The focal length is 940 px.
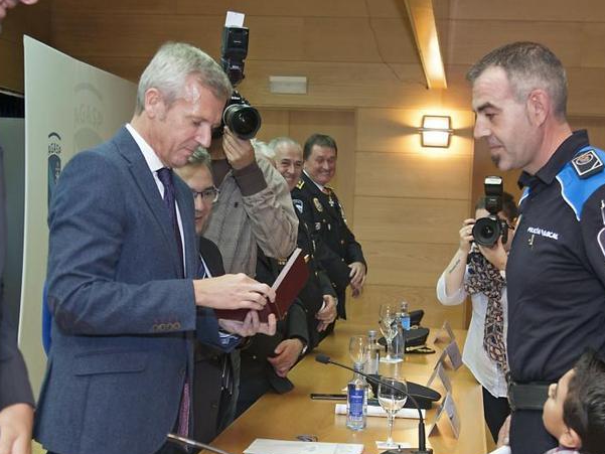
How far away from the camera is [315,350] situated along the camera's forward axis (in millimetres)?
4212

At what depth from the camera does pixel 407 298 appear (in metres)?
7.75

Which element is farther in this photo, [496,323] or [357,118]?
[357,118]

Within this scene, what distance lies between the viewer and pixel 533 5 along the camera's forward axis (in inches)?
297

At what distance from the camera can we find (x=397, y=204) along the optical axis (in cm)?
780

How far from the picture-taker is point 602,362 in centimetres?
201

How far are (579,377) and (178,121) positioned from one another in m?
1.05

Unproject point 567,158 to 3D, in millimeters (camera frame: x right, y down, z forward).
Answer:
(612, -158, 2206)

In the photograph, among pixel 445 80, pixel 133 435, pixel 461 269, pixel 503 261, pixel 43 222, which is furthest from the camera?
pixel 445 80

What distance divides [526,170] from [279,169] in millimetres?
2530

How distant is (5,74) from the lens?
7101 mm

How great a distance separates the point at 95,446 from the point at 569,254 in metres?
1.10

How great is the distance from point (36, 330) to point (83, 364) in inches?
119

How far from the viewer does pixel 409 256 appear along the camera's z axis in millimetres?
7767

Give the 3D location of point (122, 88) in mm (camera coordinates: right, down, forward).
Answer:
(-1211, -934, 6323)

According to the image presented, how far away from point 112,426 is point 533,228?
104 centimetres

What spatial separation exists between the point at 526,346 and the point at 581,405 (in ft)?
0.76

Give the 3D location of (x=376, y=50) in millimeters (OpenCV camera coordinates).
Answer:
(608, -1439, 7749)

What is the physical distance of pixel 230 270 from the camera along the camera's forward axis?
10.9ft

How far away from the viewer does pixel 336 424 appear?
278cm

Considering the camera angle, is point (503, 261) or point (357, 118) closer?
point (503, 261)

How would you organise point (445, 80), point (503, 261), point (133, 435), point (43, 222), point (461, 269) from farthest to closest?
point (445, 80) > point (43, 222) > point (461, 269) > point (503, 261) > point (133, 435)

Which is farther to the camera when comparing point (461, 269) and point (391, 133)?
point (391, 133)
